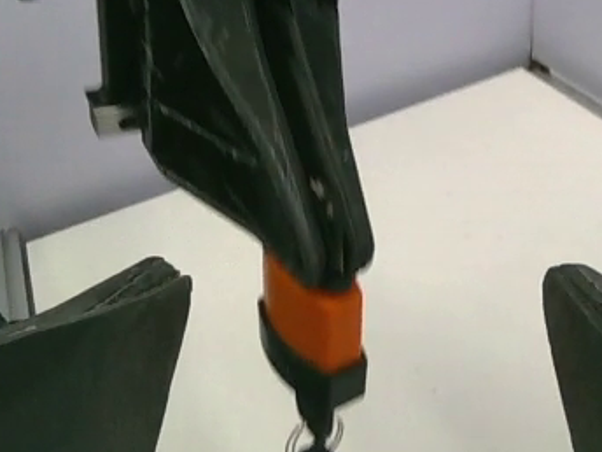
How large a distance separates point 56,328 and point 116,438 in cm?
2.6

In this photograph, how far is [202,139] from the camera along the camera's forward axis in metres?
0.223

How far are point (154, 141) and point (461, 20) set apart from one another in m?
0.787

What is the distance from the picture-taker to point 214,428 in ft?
1.953

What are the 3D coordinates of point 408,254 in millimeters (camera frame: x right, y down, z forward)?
(113, 30, 715)

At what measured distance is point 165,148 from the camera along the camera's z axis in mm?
230

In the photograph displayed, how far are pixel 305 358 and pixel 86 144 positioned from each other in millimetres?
682

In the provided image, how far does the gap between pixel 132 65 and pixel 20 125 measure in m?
0.623

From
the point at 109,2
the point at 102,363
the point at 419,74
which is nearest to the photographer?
the point at 102,363

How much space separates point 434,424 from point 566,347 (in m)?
0.451

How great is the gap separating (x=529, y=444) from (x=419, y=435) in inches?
3.41

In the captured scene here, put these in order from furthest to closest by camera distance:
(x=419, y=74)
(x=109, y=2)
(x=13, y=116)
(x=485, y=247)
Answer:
(x=419, y=74) > (x=13, y=116) > (x=485, y=247) > (x=109, y=2)

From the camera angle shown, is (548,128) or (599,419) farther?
(548,128)

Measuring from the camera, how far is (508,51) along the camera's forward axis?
0.987 m

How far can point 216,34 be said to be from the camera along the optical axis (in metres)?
0.190

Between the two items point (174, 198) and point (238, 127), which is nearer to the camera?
point (238, 127)

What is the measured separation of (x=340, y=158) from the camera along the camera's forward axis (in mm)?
198

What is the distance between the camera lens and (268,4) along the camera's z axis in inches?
7.89

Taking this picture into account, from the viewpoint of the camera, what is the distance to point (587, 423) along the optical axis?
0.393 ft

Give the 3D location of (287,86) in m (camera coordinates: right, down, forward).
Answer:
(-0.004, -0.040, 0.199)

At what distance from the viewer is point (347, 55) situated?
894 mm

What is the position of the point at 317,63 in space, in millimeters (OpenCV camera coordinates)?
(5, -47, 200)

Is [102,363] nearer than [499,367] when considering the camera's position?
Yes
